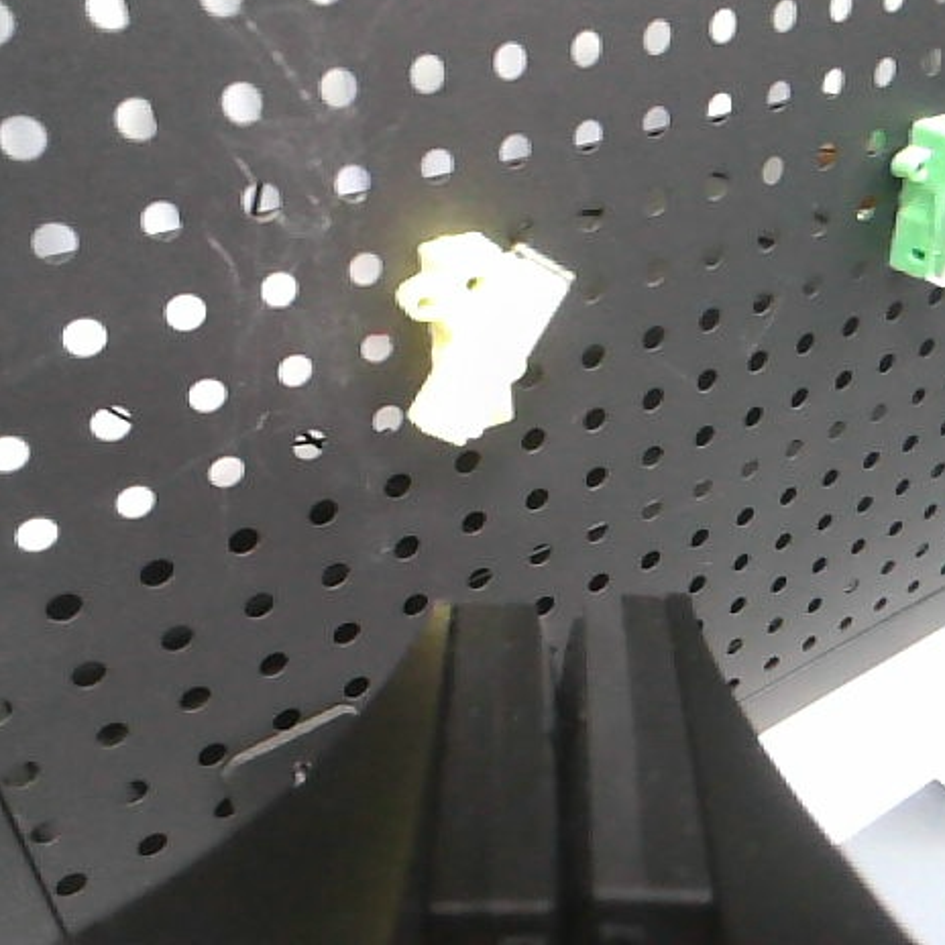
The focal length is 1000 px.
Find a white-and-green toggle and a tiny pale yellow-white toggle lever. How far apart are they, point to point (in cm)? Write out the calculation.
White-and-green toggle: pixel (943, 198), depth ≈ 23.7 cm
Tiny pale yellow-white toggle lever: pixel (477, 335), depth ≈ 18.6 cm
Offset in the image plane ≈ 11.1 cm
Depth offset = 23.7 − 18.6 = 5.1 cm
Straight-line distance = √(offset in the image plane² + depth offset²) = √(11.1² + 5.1²) = 12.2 cm
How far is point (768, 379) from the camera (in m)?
0.253
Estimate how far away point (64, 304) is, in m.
0.159
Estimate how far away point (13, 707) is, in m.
0.182
